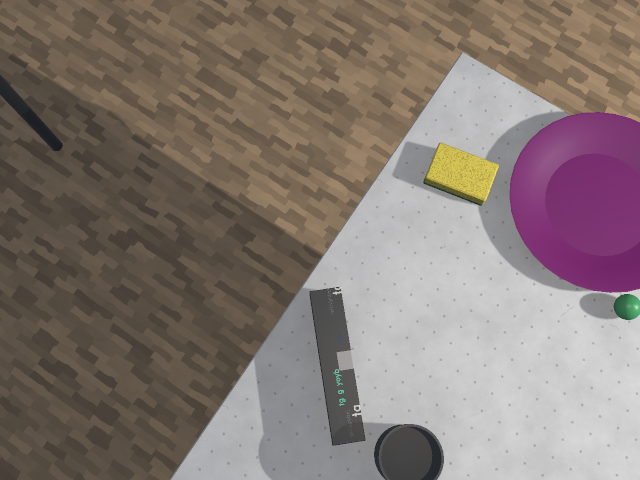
the box at (336, 366) vs pixel (178, 453) closest - the box at (336, 366)
range to the sponge at (461, 174) - 1.028 m
camera range to the ball at (627, 307) - 0.974 m
